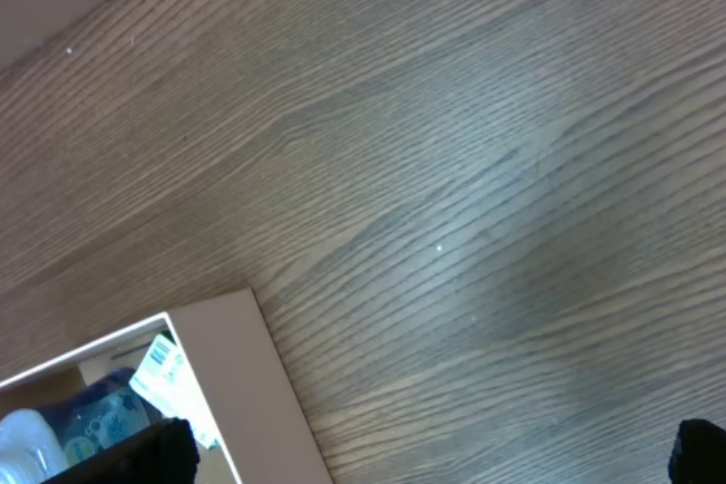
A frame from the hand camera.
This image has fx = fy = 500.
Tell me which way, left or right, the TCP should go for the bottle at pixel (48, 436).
Left!
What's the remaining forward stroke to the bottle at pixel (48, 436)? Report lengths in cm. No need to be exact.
The bottle at pixel (48, 436): 18 centimeters.
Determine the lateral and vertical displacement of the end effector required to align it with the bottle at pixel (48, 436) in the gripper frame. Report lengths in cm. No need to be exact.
You'd move 25 centimeters to the left and 17 centimeters down.
